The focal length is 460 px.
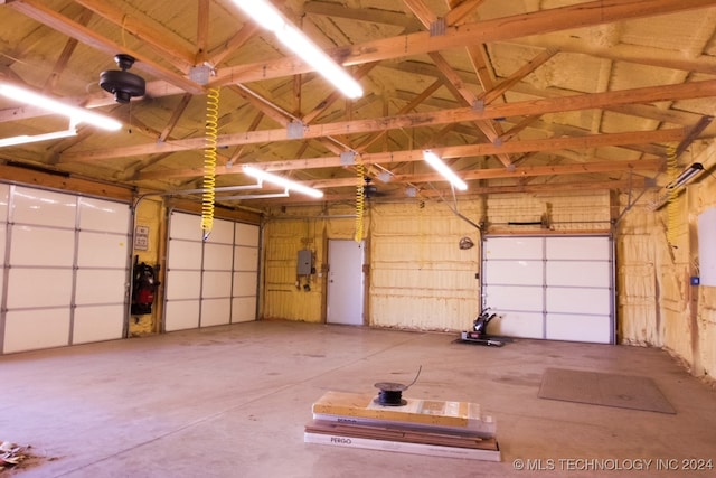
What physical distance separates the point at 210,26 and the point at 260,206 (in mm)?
7696

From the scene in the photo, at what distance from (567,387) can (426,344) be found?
413cm

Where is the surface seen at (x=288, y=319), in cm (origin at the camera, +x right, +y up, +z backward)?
(-217, -250, -1420)

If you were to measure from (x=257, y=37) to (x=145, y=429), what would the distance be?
5.60 meters

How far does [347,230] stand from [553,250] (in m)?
5.63

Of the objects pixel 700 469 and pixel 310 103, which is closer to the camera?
pixel 700 469

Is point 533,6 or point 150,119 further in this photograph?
point 150,119

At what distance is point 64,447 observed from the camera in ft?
12.5

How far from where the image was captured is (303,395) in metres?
5.57

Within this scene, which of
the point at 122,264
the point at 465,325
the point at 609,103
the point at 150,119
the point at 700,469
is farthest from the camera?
the point at 465,325

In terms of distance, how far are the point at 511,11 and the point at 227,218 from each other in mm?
10050

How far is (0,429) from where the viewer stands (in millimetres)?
4203

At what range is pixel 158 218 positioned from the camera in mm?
11109

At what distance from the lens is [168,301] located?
11.2 metres

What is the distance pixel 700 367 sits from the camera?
691 cm

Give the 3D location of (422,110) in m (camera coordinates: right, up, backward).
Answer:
(1.38, 2.75, -9.78)

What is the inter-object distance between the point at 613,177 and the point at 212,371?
962cm

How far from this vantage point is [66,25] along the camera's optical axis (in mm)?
3666

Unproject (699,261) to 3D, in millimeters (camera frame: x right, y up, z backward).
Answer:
(5188, -340, -6945)

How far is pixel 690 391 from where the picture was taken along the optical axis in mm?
6109

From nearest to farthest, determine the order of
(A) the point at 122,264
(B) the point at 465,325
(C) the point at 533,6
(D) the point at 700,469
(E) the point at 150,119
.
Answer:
(D) the point at 700,469, (C) the point at 533,6, (E) the point at 150,119, (A) the point at 122,264, (B) the point at 465,325

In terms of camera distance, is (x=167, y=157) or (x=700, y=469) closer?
(x=700, y=469)

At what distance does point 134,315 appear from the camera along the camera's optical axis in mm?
10398
